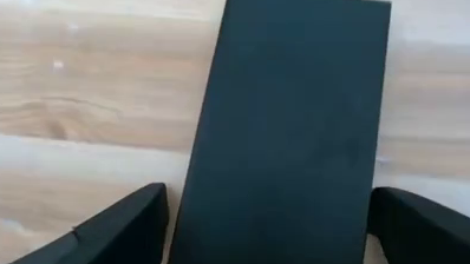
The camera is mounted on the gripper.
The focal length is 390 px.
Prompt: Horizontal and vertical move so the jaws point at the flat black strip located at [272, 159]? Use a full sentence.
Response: For the TCP to aim directly at the flat black strip located at [272, 159], the required in-plane correction is 0.1 inches to the left and 0.6 inches up.

